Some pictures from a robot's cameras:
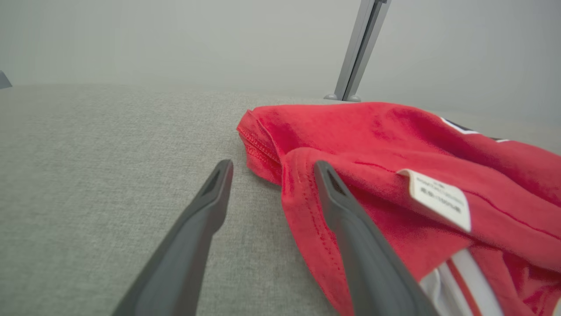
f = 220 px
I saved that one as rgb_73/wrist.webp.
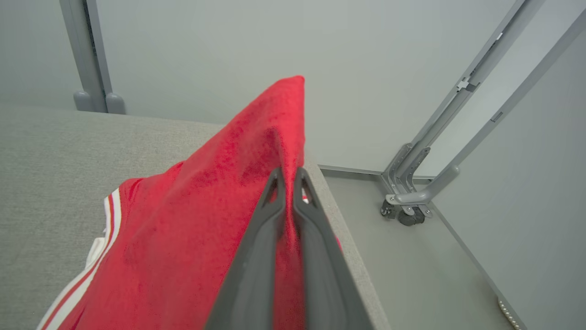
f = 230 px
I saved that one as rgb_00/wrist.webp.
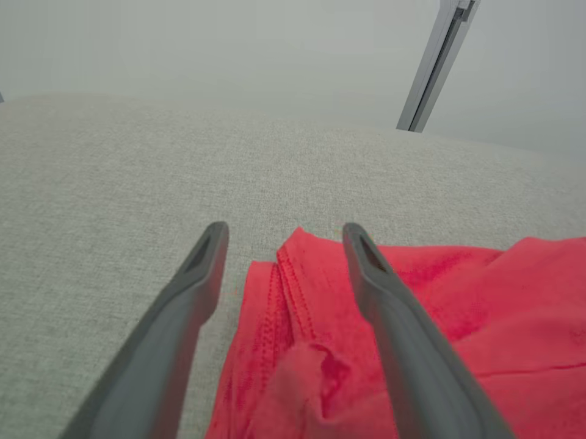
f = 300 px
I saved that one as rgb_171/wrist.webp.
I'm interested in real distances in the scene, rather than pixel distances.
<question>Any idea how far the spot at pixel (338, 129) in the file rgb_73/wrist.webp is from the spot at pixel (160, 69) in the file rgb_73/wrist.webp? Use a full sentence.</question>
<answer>The estimated distance from the spot at pixel (160, 69) in the file rgb_73/wrist.webp to the spot at pixel (338, 129) in the file rgb_73/wrist.webp is 57.9 centimeters.</answer>
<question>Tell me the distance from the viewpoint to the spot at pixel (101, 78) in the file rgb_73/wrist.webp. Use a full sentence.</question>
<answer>From the lens, the spot at pixel (101, 78) in the file rgb_73/wrist.webp is about 57.7 centimeters away.</answer>
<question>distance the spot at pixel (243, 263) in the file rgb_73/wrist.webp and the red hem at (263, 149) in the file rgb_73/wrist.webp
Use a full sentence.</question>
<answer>Measured in 3D, the distance from the spot at pixel (243, 263) in the file rgb_73/wrist.webp to the red hem at (263, 149) in the file rgb_73/wrist.webp is 8.0 centimeters.</answer>
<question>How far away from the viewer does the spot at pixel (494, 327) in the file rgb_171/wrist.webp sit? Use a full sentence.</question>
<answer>In camera coordinates, the spot at pixel (494, 327) in the file rgb_171/wrist.webp has a depth of 14.5 centimeters.</answer>
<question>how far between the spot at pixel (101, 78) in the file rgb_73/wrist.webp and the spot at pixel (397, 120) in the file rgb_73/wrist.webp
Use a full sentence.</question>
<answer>The vector from the spot at pixel (101, 78) in the file rgb_73/wrist.webp to the spot at pixel (397, 120) in the file rgb_73/wrist.webp has a length of 73.8 centimeters.</answer>
